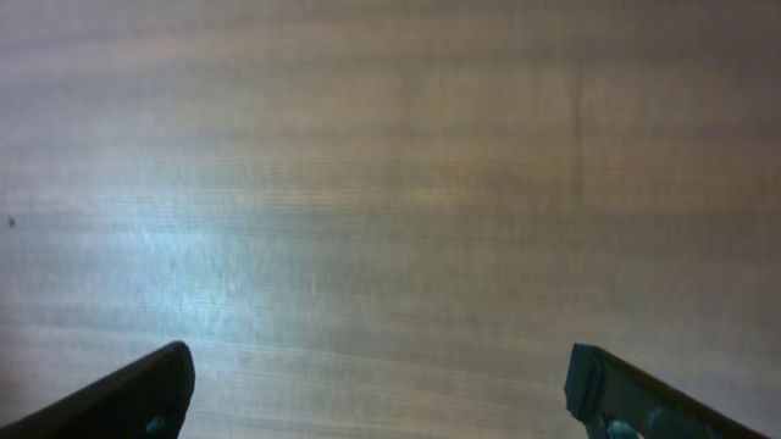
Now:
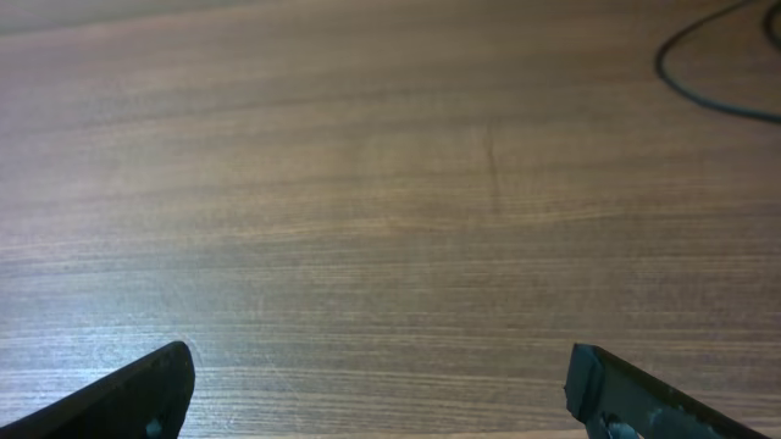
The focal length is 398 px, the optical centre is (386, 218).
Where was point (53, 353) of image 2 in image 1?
[120, 316]
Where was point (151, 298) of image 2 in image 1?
[203, 265]
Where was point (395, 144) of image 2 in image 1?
[460, 86]
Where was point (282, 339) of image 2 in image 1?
[338, 323]
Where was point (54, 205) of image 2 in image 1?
[88, 147]
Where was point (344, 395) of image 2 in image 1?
[401, 388]
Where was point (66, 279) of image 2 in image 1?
[117, 237]
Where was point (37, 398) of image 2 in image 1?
[116, 360]
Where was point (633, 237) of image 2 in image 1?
[740, 236]
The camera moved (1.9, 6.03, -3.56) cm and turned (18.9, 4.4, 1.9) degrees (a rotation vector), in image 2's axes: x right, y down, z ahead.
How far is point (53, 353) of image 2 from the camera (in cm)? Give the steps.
Match in image 1: (120, 316)
Lens distortion: small
With the camera's turn undone = (120, 316) rotated by (-18.9, -4.4, -1.9) degrees = (30, 499)
Parallax in y = 499 - 353 = 146 px
Pixels from centre = 499 - 218 = 281 px
Depth = (focal length * move down - pixels from centre * move ahead) / parallax = (398 * 6.03 - 281 * (-3.56)) / 146 = (2399.94 - (-1000.36)) / 146 = 3400.3 / 146 = 23.3 cm
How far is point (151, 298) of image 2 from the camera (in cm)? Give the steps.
Match in image 1: (203, 265)
Lens distortion: small
With the camera's turn undone = (203, 265) rotated by (-18.9, -4.4, -1.9) degrees = (146, 422)
Parallax in y = 422 - 298 = 124 px
Pixels from centre = 422 - 218 = 204 px
Depth = (focal length * move down - pixels from centre * move ahead) / parallax = (398 * 6.03 - 204 * (-3.56)) / 124 = (2399.94 - (-726.24)) / 124 = 3126.18 / 124 = 25.2 cm
